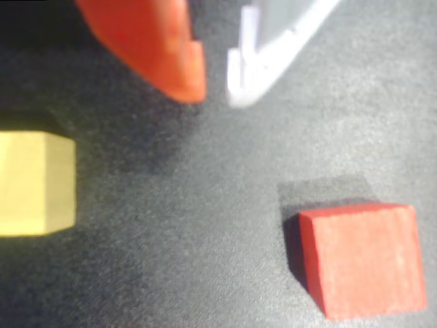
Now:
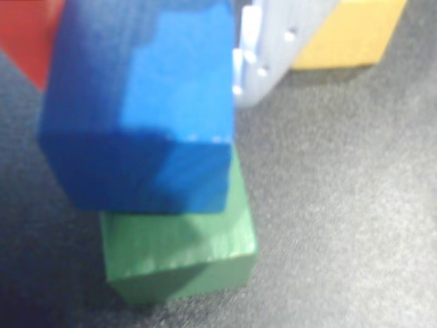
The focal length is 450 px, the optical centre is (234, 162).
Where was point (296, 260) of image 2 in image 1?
out of view
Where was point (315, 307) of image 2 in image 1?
out of view
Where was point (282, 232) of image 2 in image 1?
out of view
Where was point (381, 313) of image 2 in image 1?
out of view
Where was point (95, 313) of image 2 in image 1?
out of view
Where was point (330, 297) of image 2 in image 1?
out of view
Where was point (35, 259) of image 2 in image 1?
out of view
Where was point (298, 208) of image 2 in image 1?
out of view
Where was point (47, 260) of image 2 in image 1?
out of view
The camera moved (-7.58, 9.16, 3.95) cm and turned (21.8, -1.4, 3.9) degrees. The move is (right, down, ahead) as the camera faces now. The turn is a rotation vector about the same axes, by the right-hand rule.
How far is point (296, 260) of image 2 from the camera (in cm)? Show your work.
Same point in image 1: out of view, so can't triangulate
Depth ~ 7.2 cm
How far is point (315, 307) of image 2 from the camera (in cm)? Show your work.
Same point in image 1: out of view, so can't triangulate
Depth ~ 7.0 cm
